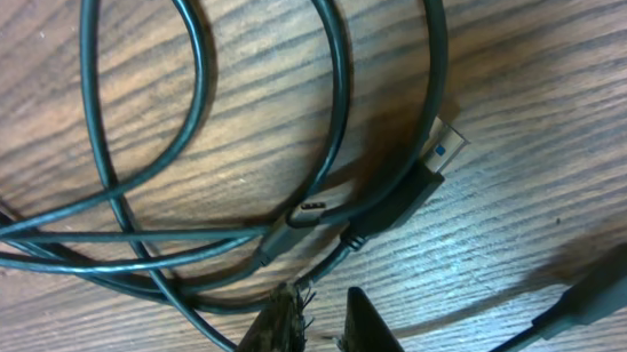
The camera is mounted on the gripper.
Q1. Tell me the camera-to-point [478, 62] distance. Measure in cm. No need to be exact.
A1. 10 cm.

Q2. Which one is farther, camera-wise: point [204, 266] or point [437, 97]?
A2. Point [204, 266].

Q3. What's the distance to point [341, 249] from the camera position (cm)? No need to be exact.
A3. 12 cm.

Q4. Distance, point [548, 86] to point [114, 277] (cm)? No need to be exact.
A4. 17 cm.

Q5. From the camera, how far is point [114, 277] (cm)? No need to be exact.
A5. 16 cm.

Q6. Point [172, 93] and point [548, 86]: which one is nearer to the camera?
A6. Point [548, 86].

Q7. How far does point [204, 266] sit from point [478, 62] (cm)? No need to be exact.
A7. 12 cm.

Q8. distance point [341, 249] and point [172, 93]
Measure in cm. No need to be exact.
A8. 8 cm.

